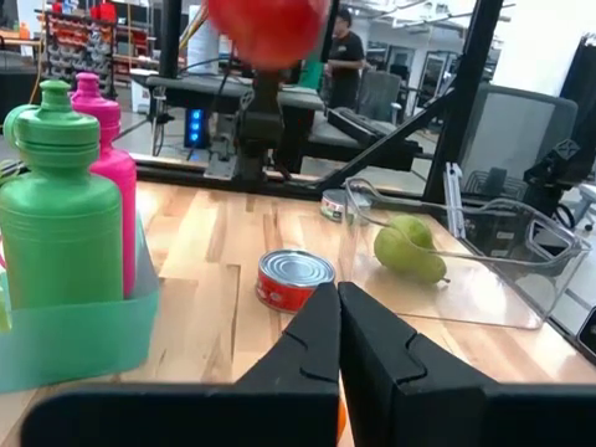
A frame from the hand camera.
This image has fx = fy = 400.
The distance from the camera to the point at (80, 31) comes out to 176.9 inches.
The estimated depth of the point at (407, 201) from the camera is 30.9 inches.
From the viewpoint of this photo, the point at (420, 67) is 164.6 inches away.
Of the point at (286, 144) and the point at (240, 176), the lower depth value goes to the point at (240, 176).
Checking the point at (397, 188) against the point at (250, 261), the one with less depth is the point at (250, 261).
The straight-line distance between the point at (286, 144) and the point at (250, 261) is 25.7 inches.
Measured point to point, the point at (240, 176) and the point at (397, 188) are 14.3 inches apart.
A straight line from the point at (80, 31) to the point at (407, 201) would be 197.6 inches long.
